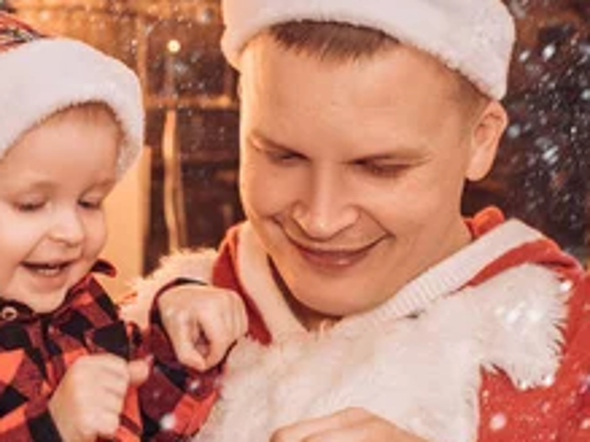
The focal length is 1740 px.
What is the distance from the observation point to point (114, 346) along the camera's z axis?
146 cm

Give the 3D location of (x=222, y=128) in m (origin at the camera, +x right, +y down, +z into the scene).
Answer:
(-0.13, -0.16, 3.08)

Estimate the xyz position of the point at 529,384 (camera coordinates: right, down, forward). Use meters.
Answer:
(0.18, 0.13, 1.39)

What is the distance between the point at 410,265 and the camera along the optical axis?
1.47 m

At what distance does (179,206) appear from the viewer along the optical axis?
306 centimetres

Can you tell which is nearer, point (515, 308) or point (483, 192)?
point (515, 308)

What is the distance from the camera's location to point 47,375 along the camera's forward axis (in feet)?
4.55

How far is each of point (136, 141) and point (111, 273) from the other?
12 cm

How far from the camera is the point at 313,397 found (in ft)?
4.59

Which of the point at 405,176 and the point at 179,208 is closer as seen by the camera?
the point at 405,176

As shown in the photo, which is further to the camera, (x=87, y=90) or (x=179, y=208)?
(x=179, y=208)

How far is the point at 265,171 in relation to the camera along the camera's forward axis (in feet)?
4.70

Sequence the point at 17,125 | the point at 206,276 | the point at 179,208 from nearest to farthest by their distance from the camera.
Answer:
the point at 17,125
the point at 206,276
the point at 179,208

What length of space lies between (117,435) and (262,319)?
0.23m

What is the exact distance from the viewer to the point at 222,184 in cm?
310

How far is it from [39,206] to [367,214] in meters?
0.26

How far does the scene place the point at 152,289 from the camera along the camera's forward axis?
1567mm

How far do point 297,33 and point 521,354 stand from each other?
0.31 meters

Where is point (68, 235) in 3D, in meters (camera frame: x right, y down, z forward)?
(-0.18, 0.01, 1.37)

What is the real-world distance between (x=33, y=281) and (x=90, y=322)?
3.6 inches

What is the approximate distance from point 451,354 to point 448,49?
242mm

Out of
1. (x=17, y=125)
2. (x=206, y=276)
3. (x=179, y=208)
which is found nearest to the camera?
(x=17, y=125)

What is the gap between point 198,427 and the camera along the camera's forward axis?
4.78ft
